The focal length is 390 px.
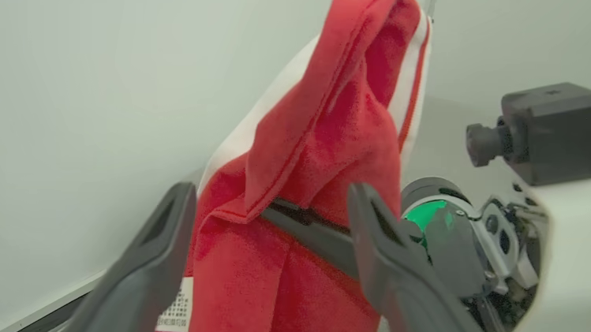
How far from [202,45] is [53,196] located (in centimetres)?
38.4

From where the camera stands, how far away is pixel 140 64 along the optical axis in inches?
25.26

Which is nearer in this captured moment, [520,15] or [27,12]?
[27,12]

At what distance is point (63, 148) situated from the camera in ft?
1.903

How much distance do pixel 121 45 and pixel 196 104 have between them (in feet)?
0.685

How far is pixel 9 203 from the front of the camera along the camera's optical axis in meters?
0.534

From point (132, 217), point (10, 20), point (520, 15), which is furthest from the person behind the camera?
point (520, 15)

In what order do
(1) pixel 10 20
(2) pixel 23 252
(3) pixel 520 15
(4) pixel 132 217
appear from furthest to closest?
1. (3) pixel 520 15
2. (4) pixel 132 217
3. (2) pixel 23 252
4. (1) pixel 10 20

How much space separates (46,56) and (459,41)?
1304 millimetres

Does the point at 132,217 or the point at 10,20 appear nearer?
the point at 10,20

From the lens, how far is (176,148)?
0.784m

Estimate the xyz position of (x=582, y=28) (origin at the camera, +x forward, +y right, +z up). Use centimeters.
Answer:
(121.9, 85.6, 41.0)

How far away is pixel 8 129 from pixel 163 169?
1.020 feet

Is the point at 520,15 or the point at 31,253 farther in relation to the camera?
the point at 520,15

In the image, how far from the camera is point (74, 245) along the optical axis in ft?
2.157

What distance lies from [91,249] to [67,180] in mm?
158

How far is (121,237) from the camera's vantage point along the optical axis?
746 millimetres

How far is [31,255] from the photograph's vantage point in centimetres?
59.2

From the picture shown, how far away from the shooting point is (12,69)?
18.84 inches

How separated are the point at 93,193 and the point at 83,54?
24.4 cm

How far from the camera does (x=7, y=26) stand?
0.457m

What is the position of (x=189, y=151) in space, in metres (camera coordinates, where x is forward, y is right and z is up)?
(0.819, -0.226, 0.031)

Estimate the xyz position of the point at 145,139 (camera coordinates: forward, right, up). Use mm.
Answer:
(712, -282, 51)
